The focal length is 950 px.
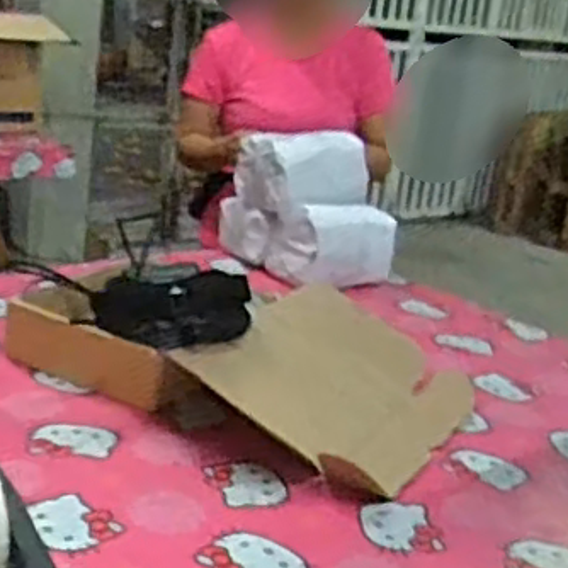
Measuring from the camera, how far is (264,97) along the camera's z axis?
1944 millimetres

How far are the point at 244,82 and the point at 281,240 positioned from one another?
60.2 centimetres

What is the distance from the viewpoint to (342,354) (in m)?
1.10

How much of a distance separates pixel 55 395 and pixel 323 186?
1.970 feet

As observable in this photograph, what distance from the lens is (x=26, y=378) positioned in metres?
1.01

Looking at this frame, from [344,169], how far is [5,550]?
0.96m

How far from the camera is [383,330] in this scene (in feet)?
3.85

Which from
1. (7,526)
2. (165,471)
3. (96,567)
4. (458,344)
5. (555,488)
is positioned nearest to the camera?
(7,526)

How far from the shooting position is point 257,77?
196.0cm

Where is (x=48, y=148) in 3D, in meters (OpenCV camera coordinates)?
(-0.617, -0.354, 2.477)

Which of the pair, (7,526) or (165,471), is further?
(165,471)

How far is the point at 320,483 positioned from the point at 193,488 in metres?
0.12

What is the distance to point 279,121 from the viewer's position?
1.94m

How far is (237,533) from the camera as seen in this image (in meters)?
0.78

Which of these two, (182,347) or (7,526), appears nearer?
(7,526)

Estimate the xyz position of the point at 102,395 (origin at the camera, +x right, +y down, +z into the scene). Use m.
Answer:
(-0.188, 0.116, 0.975)

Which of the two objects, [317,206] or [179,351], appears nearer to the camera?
[179,351]

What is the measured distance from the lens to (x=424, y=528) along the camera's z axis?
0.83m

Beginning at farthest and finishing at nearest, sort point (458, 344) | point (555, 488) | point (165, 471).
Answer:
point (458, 344)
point (555, 488)
point (165, 471)

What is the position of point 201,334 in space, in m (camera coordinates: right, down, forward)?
(-0.086, 0.052, 0.986)

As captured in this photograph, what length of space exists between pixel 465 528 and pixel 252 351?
0.29 metres

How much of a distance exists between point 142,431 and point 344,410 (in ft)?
0.71

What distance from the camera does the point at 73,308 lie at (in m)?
1.12
